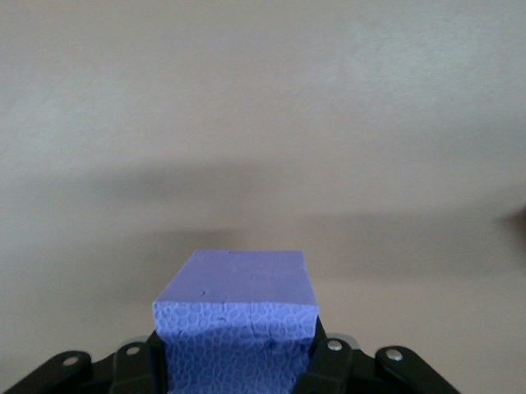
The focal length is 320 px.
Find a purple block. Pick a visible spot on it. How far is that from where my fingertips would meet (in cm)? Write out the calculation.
Where the fingertips would meet: pixel (244, 314), depth ≈ 16.4 cm
Purple block: pixel (236, 313), depth ≈ 11.1 cm
Forward = object depth - fingertip depth = 11.1 - 16.4 = -5.3 cm
Right of the fingertips ≈ 0.1 cm
Down from the fingertips ≈ -1.9 cm
Total distance = sqrt(forward^2 + right^2 + down^2) = sqrt((-5.3)^2 + 0.1^2 + (-1.9)^2) = 5.6 cm
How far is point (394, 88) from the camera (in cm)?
25.0
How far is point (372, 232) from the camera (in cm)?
27.8
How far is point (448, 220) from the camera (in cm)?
27.1
